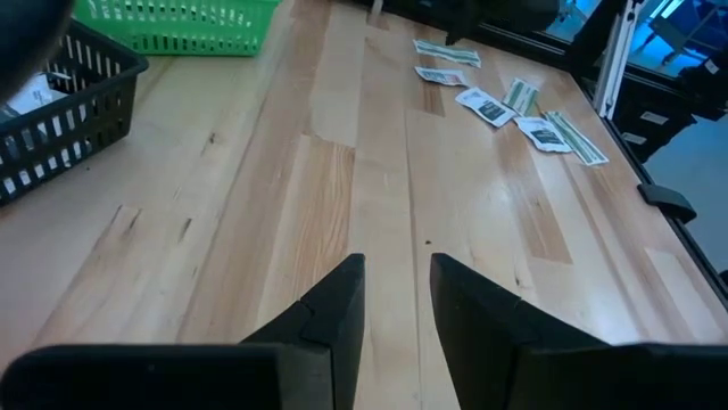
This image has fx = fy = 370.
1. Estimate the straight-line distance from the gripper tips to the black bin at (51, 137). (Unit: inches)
around 7 in
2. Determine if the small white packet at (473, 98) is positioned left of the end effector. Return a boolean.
false
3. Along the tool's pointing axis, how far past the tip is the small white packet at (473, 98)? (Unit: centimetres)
around 33 cm
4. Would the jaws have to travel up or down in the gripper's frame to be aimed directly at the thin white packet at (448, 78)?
up
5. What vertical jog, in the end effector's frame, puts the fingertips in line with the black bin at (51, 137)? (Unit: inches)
1 in up
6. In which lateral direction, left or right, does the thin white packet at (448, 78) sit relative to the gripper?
right
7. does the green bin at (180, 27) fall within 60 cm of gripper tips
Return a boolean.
true
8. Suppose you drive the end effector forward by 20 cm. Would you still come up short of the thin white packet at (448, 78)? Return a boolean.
true
